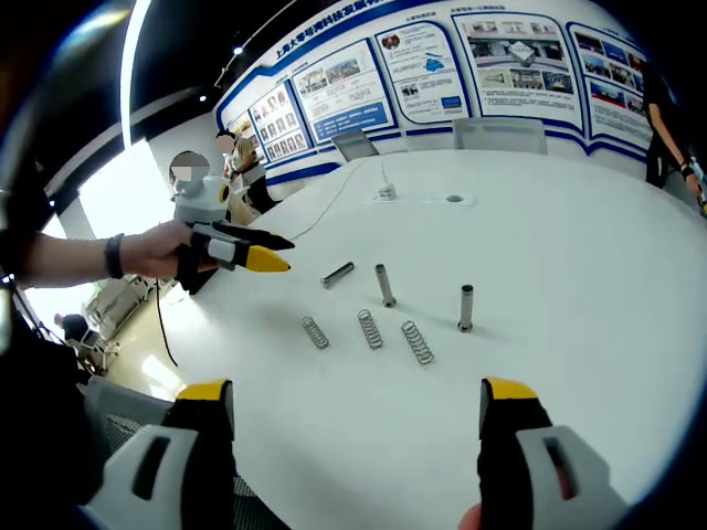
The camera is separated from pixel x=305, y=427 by 7.4 inches.
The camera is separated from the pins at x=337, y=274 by 14.1 inches.
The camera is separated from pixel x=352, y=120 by 85.7 inches.
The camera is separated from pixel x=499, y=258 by 11.4 inches.
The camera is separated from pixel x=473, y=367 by 7.5 inches.
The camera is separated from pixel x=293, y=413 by 8.0 inches.
